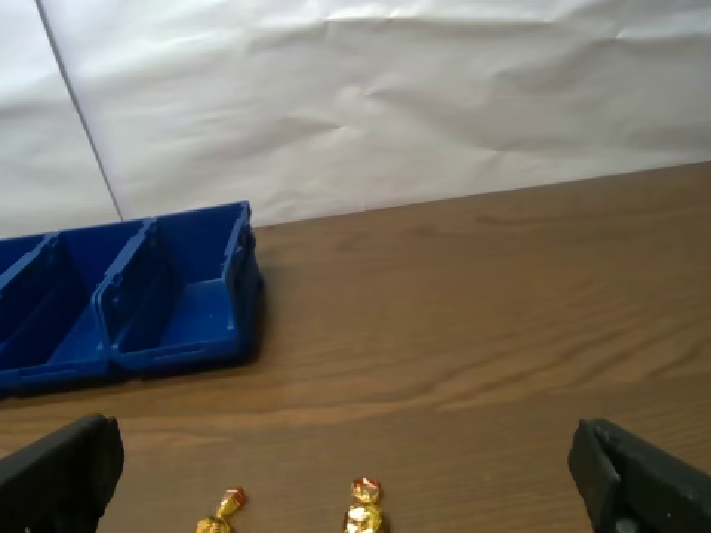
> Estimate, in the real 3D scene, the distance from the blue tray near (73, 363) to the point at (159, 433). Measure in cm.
9
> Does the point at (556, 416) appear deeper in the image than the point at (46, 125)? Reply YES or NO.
NO
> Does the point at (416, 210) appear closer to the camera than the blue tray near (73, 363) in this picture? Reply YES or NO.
NO
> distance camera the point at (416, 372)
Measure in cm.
36
